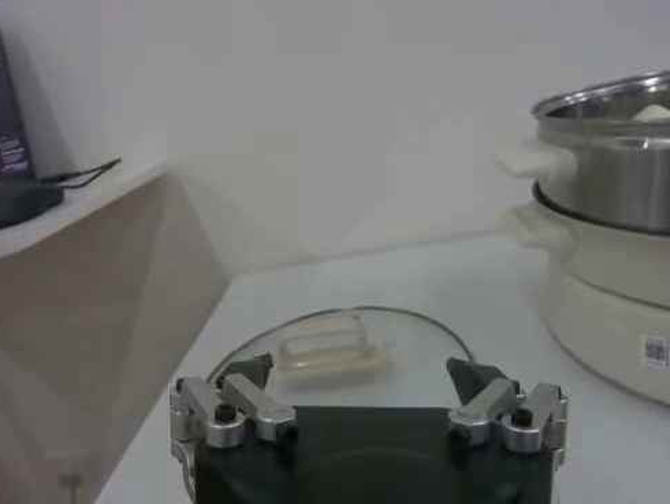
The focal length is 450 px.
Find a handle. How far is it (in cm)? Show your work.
Position in the image: (540, 233)
Edges: (525, 246), (546, 218)
Span in the image = √((546 - 525)² + (246 - 218)²) = 35 px
Real span ≈ 3.0 cm
Distance = focal length × real span / span in the image = 450 × 3.0 / 35 = 38.6 cm
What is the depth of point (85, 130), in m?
0.71
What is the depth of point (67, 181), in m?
0.68
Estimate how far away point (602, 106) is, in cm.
45.0
